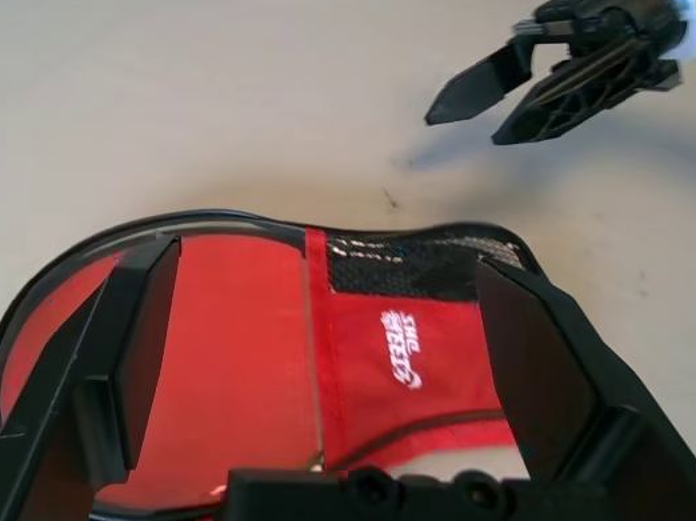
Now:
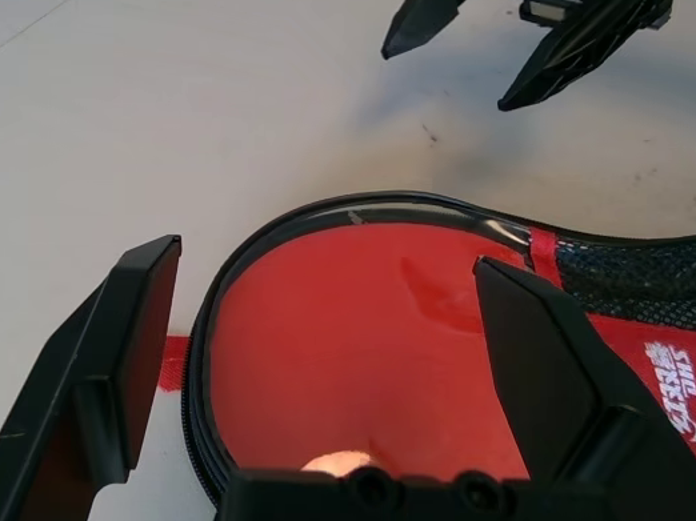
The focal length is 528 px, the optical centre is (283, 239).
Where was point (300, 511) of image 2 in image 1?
on the gripper
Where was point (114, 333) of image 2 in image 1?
on the gripper
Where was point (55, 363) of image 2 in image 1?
on the gripper
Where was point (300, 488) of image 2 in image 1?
on the gripper
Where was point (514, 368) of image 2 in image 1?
on the gripper
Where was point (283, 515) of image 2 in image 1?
on the gripper
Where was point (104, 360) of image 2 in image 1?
on the gripper
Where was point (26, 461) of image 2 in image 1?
on the gripper
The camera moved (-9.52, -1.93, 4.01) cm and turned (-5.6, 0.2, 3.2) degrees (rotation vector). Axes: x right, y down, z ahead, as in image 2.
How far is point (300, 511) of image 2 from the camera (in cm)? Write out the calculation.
Match in image 1: it moves with the camera, so can't triangulate
Depth ≈ 5.7 cm
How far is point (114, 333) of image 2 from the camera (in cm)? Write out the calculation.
Match in image 1: it moves with the camera, so can't triangulate
Depth ≈ 8.6 cm
